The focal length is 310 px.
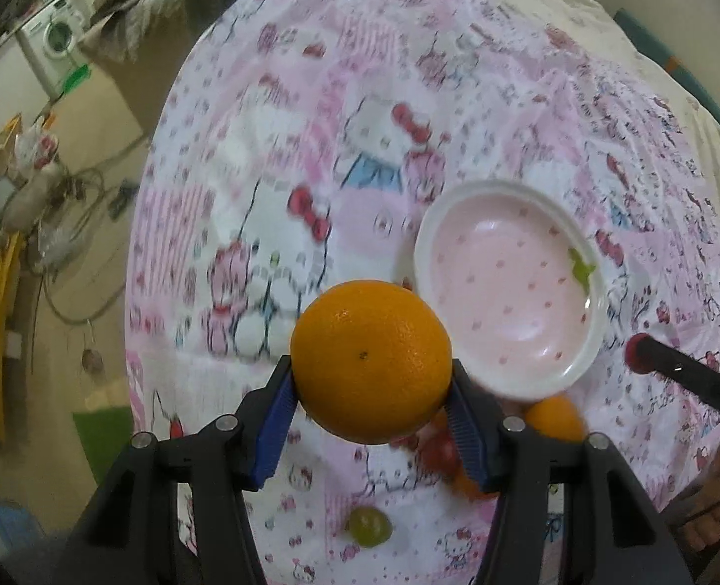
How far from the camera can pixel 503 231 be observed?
10.45 inches

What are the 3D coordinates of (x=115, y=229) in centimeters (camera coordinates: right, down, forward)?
(-79.4, -19.7, 74.2)

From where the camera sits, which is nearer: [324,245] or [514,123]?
[324,245]

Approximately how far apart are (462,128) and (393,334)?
279mm

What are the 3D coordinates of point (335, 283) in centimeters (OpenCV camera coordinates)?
(-1.8, -0.7, 22.1)

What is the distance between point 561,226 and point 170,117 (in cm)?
41.4

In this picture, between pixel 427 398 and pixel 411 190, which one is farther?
pixel 411 190

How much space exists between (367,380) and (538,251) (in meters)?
0.253

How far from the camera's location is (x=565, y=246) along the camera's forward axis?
257 millimetres

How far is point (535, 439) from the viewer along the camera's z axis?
0.061 meters

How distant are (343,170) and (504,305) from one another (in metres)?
0.183

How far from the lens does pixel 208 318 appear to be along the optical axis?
7.98 inches

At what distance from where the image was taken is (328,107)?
271 mm

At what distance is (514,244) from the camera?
26.3 centimetres

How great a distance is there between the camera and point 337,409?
9.4cm

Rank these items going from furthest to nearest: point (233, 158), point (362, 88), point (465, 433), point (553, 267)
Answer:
point (362, 88) > point (553, 267) > point (233, 158) > point (465, 433)

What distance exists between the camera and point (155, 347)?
0.215m
